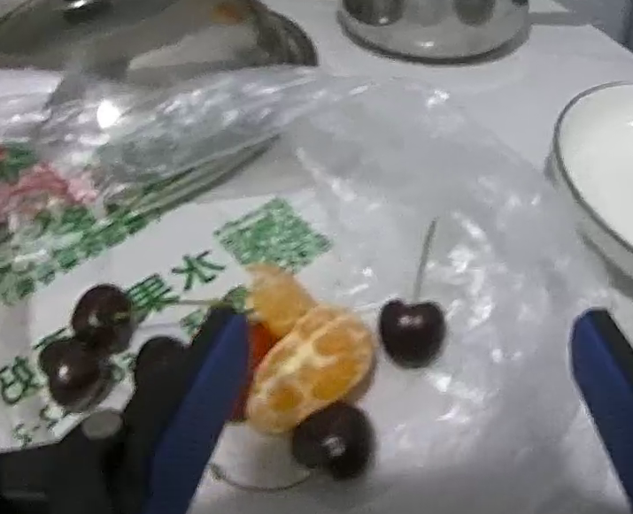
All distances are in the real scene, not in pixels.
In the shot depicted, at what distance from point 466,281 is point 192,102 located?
0.147 m

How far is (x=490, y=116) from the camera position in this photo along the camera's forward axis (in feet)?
1.086

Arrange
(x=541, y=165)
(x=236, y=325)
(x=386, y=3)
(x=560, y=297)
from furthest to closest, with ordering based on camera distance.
1. (x=386, y=3)
2. (x=541, y=165)
3. (x=560, y=297)
4. (x=236, y=325)

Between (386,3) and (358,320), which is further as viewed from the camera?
(386,3)

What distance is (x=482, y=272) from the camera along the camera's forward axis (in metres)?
0.213

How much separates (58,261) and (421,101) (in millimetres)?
199

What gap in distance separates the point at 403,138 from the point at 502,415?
0.131 m

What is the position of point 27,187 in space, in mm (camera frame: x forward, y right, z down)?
(242, -146, -29)

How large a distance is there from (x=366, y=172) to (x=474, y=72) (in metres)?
0.177

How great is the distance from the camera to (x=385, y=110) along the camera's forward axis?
0.245m

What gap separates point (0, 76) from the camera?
23.9 cm

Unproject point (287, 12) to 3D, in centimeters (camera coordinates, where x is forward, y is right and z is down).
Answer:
(45.9, -3.2, -22.0)

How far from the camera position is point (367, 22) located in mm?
371

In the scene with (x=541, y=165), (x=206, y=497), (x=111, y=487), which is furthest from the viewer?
(x=541, y=165)

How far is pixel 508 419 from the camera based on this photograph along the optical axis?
18.8 cm

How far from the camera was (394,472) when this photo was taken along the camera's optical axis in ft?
0.593

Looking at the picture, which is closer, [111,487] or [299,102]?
[111,487]

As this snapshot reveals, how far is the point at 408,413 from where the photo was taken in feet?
0.645

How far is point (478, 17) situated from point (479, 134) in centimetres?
15.7

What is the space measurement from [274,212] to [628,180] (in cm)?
19.8

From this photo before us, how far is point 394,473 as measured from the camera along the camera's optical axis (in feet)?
0.592

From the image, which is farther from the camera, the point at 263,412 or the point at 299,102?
the point at 299,102

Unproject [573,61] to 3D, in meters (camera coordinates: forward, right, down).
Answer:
(0.384, 0.207, -0.157)
